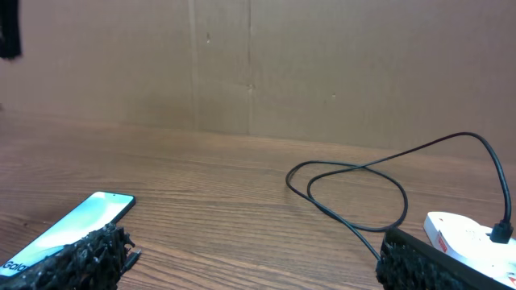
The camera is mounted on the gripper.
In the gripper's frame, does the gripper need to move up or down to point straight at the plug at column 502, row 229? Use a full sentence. To aim directly at the plug at column 502, row 229, the end effector must shift, in its own frame, down.
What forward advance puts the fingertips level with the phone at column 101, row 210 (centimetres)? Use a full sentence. Along the gripper's pointing direction, the phone at column 101, row 210 lies ahead of the fingertips by 23.1 centimetres.
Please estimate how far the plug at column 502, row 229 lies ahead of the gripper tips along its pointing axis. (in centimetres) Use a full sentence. The forward distance from the fingertips along the approach axis to the plug at column 502, row 229 is 14.8 centimetres.
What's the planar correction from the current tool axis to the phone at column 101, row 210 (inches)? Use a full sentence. The in-plane displacement from the gripper axis to the phone at column 101, row 210 amounts to 8.9 inches to the left and 6.9 inches down.
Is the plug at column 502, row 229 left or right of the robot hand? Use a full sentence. Aligning the TCP with the plug at column 502, row 229 requires a shift to the right.
